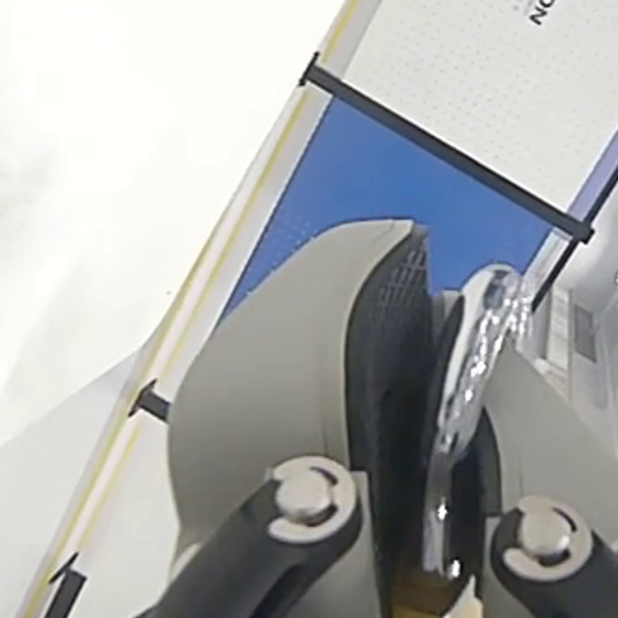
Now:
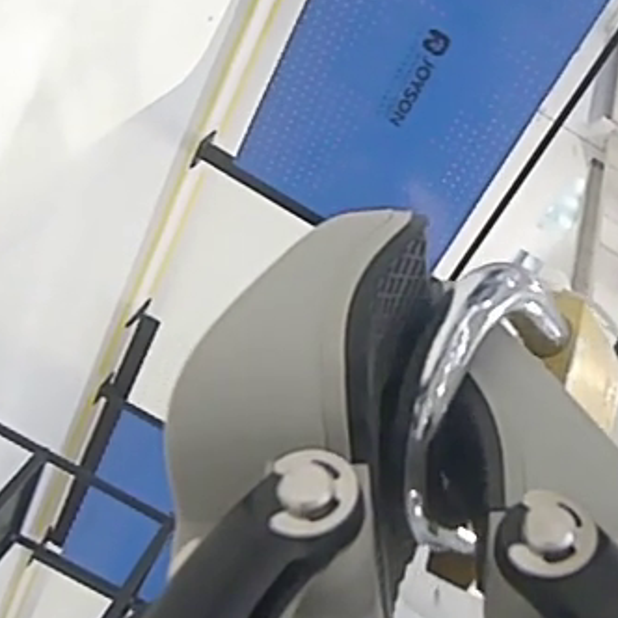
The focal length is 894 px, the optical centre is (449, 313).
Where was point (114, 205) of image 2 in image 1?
[50, 454]
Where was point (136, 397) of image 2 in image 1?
out of view
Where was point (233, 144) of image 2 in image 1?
[175, 391]
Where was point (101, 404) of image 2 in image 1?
out of view
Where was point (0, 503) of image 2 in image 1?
out of view
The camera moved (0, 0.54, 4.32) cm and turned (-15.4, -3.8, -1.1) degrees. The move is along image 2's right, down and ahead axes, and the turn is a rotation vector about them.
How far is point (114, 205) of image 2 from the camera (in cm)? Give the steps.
Same point in image 1: (50, 454)
Lens distortion: small
With the camera's turn undone = (50, 454) rotated by (15.4, 3.8, 1.1) degrees = (121, 205)
Disparity in x = 121 - 114 = 7 px, too small to triangulate
Depth ≈ 334.0 cm
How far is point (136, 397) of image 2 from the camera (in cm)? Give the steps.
Same point in image 1: out of view, so can't triangulate
Depth ≈ 506.5 cm
